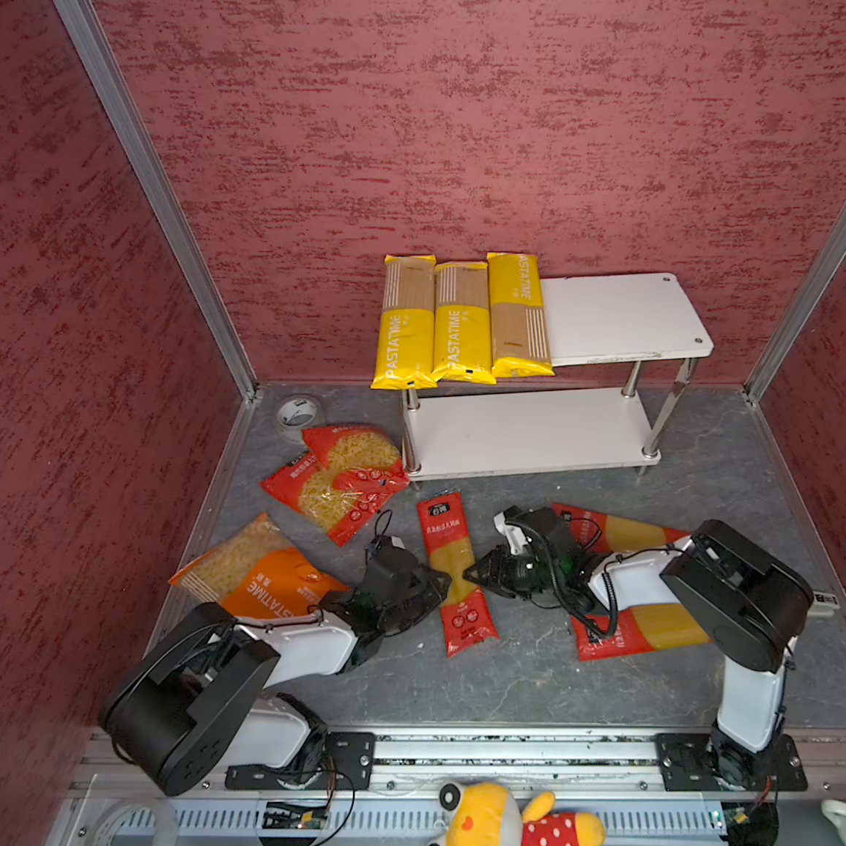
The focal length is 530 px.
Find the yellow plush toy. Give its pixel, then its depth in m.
(485, 831), 0.642 m
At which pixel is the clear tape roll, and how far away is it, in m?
(127, 836), 0.700 m
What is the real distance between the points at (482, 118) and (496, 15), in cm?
12.8
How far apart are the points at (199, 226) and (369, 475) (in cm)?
55.0
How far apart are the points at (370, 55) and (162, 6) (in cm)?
28.3
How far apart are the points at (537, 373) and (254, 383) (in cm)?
79.9
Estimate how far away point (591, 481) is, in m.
1.070
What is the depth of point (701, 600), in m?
0.507
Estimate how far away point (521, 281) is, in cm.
87.5
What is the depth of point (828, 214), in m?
0.954
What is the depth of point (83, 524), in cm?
75.1
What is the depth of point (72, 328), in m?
0.727
